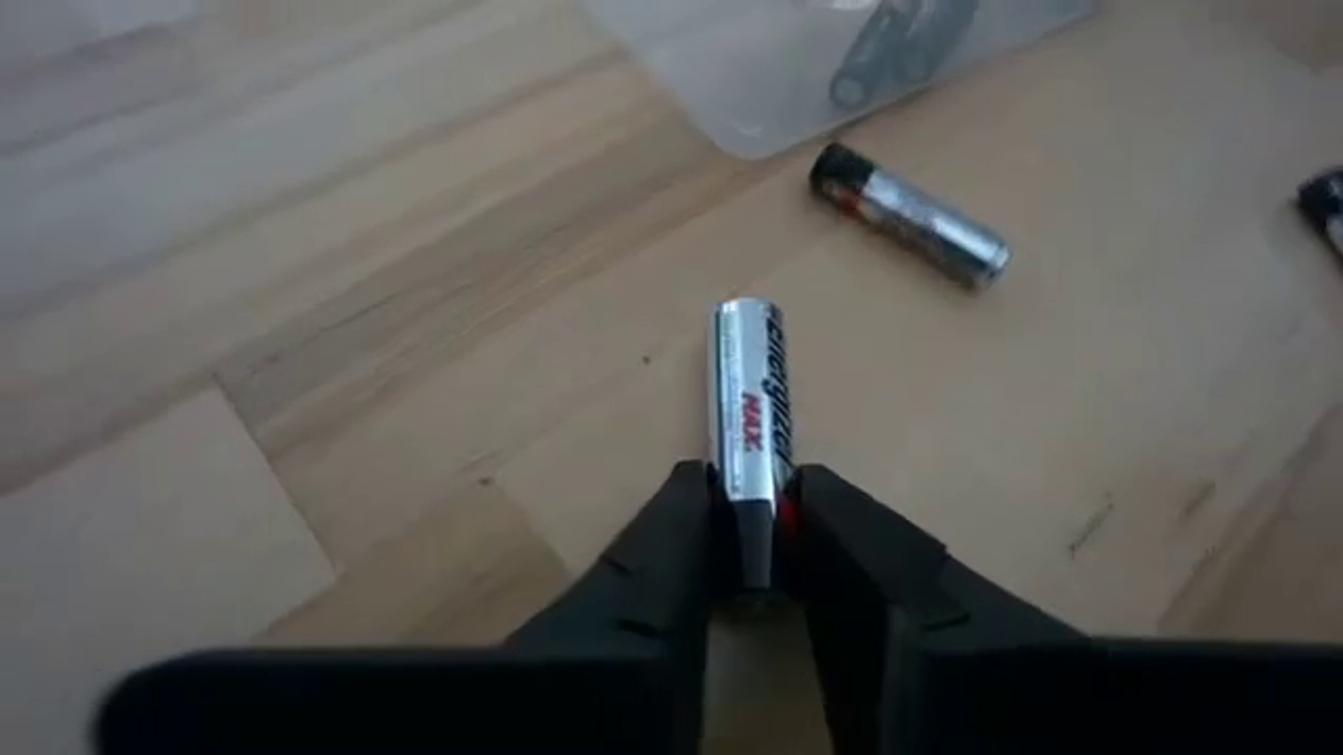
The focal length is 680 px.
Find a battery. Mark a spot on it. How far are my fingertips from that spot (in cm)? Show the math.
Where the fingertips would meet: at (739, 502), depth ≈ 11.0 cm
Battery: at (920, 221), depth ≈ 11.3 cm
Ahead = object depth - fingertip depth = 11.3 - 11.0 = 0.3 cm
Right of the fingertips ≈ 3.1 cm
Down from the fingertips ≈ -4.6 cm
Total distance = sqrt(ahead^2 + right^2 + down^2) = sqrt(0.3^2 + 3.1^2 + (-4.6)^2) = 5.6 cm
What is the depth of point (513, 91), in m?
0.13
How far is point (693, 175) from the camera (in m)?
0.12
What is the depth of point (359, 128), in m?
0.12
